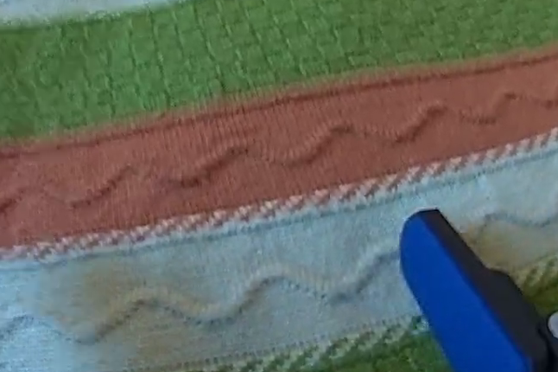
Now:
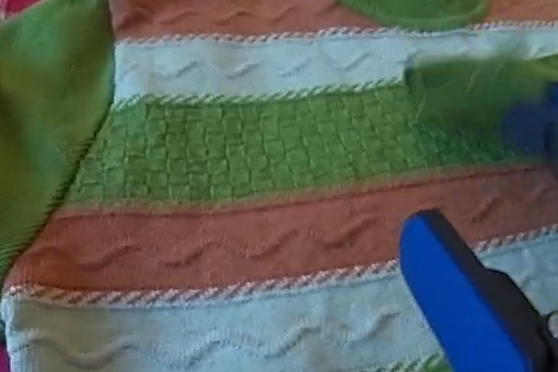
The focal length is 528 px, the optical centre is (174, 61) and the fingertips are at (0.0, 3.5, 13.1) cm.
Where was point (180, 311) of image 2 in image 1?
out of view
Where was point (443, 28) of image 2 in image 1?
out of view
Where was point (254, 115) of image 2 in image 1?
[101, 32]
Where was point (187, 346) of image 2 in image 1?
out of view
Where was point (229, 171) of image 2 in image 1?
[60, 99]
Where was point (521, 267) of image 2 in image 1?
[477, 202]
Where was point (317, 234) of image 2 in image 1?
[163, 169]
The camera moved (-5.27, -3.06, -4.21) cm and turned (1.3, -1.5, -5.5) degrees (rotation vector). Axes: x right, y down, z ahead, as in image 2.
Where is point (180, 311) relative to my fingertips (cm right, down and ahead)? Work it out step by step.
Same point in image 1: out of view, so can't triangulate
Estimated depth ~ 15.9 cm
Right of the camera ~ 0.2 cm
Down from the camera ~ 8.2 cm
Offset = (right, down, depth) - fingertips = (0.2, 8.2, 15.9) - (0.0, 3.5, 13.1) = (0.2, 4.7, 2.8) cm
Between the fingers? no
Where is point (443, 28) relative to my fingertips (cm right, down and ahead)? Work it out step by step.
Same point in image 1: out of view, so can't triangulate
Estimated depth ~ 25.3 cm
Right of the camera ~ 14.2 cm
Down from the camera ~ -1.7 cm
Offset = (right, down, depth) - fingertips = (14.2, -1.7, 25.3) - (0.0, 3.5, 13.1) = (14.2, -5.2, 12.2) cm
Between the fingers? no
